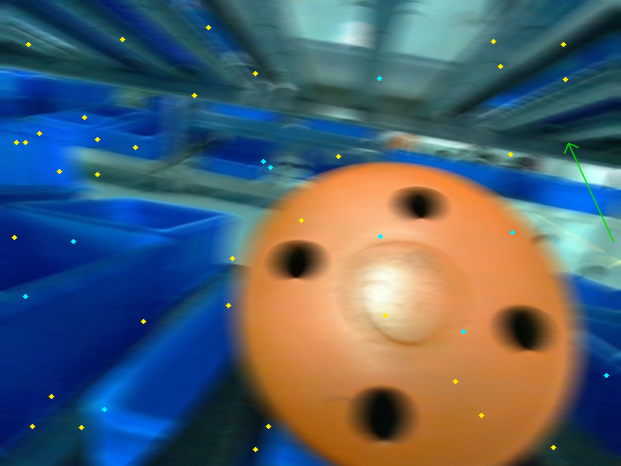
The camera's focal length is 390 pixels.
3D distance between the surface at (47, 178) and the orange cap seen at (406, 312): 115.0 centimeters.
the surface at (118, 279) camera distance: 51.7 centimeters.
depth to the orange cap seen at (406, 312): 7.4 centimeters.
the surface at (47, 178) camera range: 97.3 centimeters.
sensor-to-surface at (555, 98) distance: 61.8 centimeters.
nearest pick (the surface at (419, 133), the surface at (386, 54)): The surface at (386, 54).
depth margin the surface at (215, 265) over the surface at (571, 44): 56.1 centimeters.
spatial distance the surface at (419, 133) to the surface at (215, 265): 61.1 centimeters.
